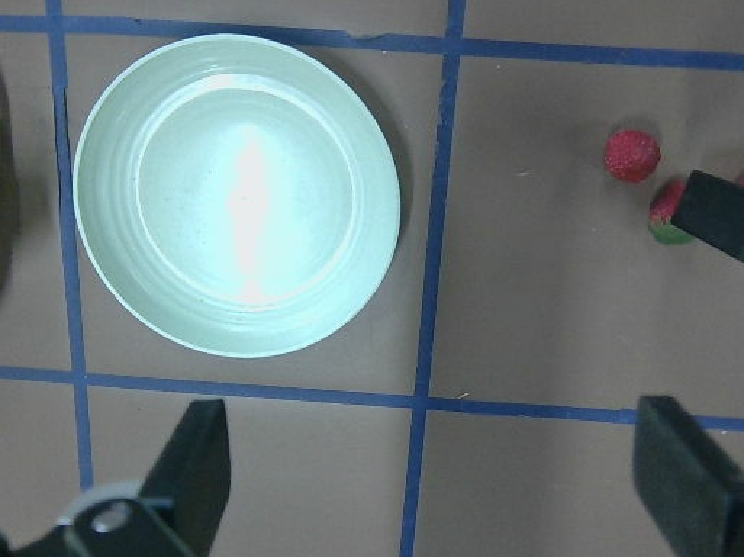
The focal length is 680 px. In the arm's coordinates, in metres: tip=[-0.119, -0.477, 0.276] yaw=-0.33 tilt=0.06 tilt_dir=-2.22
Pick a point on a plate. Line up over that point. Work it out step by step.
Plate: pixel (235, 183)
Going straight down, the gripper lands at: (418, 193)
Gap right in the image ≈ -0.112 m
Gap up in the image ≈ 0.009 m
Image right, in the arm's axes = (cos(yaw), sin(yaw)) = (cos(-0.33), sin(-0.33)) = (0.946, -0.324)
Image up, in the arm's axes = (-sin(yaw), cos(yaw)) = (0.324, 0.946)
Move = gap right · image right + gap up · image up = -0.112 · (0.946, -0.324) + 0.009 · (0.324, 0.946) = (-0.103, 0.045) m
New position = tip + move = (-0.119, -0.477) + (-0.103, 0.045) = (-0.222, -0.432) m
Distance to move = √((-0.103)² + 0.045²) = 0.112 m
Lined up before the move (within 0.02 m)? 0.112 ≥ 0.02, so no
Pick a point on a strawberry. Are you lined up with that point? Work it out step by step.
Strawberry: pixel (633, 153)
Going straight down, the gripper lands at: (418, 193)
Gap right in the image ≈ 0.122 m
Gap up in the image ≈ 0.026 m
Image right, in the arm's axes = (cos(yaw), sin(yaw)) = (cos(-0.33), sin(-0.33)) = (0.946, -0.324)
Image up, in the arm's axes = (-sin(yaw), cos(yaw)) = (0.324, 0.946)
Move = gap right · image right + gap up · image up = 0.122 · (0.946, -0.324) + 0.026 · (0.324, 0.946) = (0.124, -0.015) m
New position = tip + move = (-0.119, -0.477) + (0.124, -0.015) = (0.005, -0.492) m
Distance to move = √(0.124² + (-0.015)²) = 0.125 m
Lined up (within 0.02 m)? 0.125 ≥ 0.02, so no
